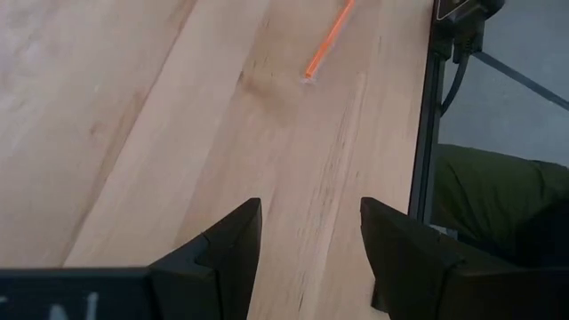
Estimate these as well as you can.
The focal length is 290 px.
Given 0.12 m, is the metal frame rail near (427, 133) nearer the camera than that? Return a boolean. false
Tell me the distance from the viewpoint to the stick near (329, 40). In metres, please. 0.234
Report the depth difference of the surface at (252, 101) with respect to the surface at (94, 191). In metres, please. 0.044
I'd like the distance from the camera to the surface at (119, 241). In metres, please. 0.152
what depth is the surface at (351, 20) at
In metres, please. 0.248
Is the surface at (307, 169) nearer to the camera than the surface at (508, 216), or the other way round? surface at (307, 169)
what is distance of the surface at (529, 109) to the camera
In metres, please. 1.364
